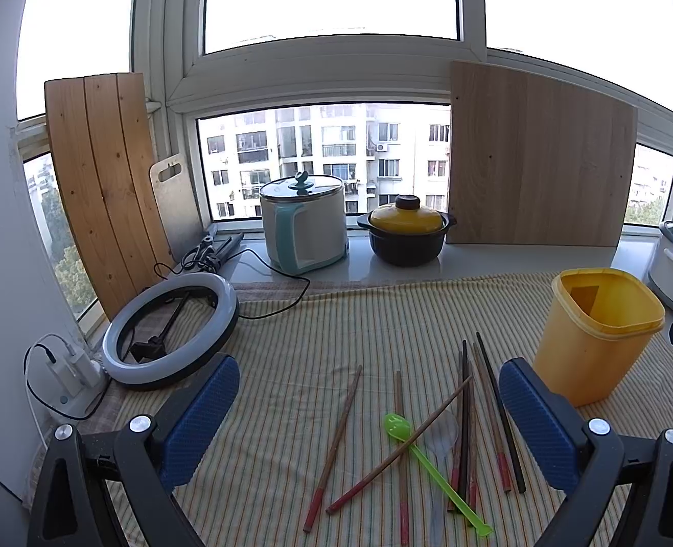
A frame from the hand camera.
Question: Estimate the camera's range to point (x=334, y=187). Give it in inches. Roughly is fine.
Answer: 22 inches or so.

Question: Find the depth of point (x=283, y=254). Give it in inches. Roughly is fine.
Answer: Roughly 21 inches.

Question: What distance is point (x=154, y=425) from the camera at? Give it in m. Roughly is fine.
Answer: 0.07 metres from the camera.

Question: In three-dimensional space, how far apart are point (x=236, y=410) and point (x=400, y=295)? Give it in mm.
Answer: My estimate is 313 millimetres.

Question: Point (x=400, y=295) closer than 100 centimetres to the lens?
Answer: yes

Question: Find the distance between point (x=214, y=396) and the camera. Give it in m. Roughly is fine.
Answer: Maybe 0.09 metres.

